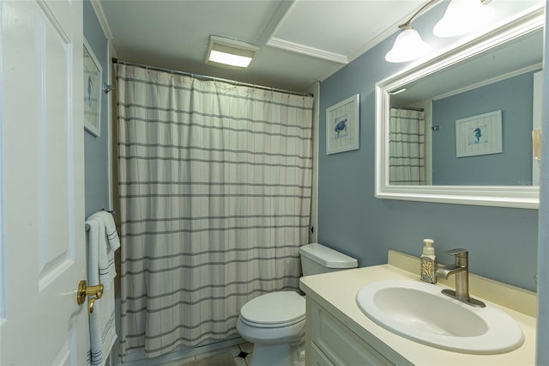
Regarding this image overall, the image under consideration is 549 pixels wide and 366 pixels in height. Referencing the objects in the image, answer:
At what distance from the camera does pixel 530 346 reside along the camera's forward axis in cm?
66

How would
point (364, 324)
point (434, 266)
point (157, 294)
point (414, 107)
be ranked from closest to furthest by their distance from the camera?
point (364, 324)
point (434, 266)
point (414, 107)
point (157, 294)

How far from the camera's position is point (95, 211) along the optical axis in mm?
1195

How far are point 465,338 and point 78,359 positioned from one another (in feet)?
3.61

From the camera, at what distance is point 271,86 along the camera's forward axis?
7.02 feet

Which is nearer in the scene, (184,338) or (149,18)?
(149,18)

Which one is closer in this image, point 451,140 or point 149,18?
point 451,140

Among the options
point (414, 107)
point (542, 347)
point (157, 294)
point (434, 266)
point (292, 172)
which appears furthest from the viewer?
point (292, 172)

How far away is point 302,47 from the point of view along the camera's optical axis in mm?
1521

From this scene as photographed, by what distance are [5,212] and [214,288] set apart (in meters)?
1.59

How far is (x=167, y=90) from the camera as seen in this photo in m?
1.66

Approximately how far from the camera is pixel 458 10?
3.02 ft

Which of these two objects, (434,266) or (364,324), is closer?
(364,324)

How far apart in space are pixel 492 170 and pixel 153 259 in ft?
6.14

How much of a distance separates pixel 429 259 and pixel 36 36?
144 centimetres

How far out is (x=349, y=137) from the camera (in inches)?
65.2

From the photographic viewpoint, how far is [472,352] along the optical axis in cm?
63

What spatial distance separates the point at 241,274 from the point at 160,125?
4.07 feet

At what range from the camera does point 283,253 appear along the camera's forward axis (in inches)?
79.1

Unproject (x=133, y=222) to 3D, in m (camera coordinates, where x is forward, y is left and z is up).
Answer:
(1.57, 0.92, -0.26)

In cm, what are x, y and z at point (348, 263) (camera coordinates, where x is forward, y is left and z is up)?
(152, -47, -51)

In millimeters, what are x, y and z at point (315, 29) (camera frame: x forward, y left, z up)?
(1356, -229, 860)

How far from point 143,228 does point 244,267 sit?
782 mm
